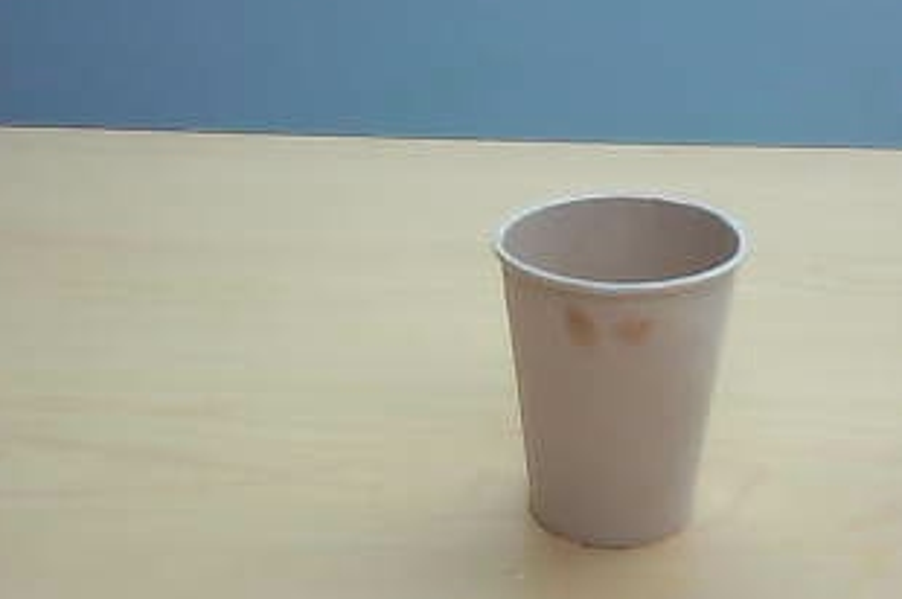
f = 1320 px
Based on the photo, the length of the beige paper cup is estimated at 11.1 centimeters.
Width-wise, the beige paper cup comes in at 5.9 centimeters.
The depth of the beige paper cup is 36.1 centimeters.
